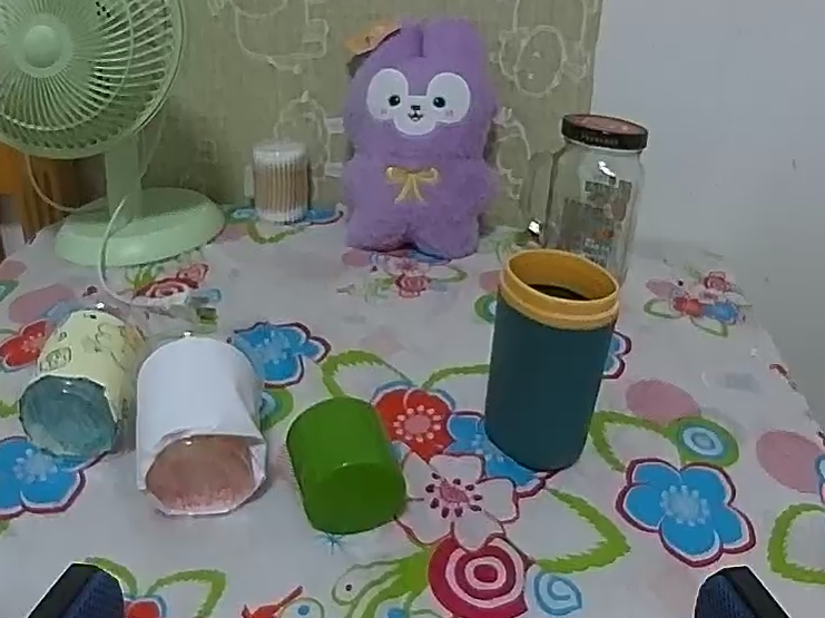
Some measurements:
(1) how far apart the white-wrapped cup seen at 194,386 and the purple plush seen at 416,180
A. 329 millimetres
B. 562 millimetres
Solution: A.
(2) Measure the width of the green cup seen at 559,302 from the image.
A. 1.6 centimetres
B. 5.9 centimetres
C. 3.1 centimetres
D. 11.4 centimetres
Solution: B.
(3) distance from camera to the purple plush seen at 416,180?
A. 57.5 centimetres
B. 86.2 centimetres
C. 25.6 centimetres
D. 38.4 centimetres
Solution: A.
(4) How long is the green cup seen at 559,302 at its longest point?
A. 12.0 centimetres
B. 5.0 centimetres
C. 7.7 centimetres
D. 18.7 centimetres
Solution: A.
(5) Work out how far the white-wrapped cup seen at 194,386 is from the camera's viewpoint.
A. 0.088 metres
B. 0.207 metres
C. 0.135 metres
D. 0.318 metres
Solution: D.
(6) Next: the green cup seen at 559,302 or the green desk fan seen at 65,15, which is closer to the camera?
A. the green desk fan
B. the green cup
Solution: B.
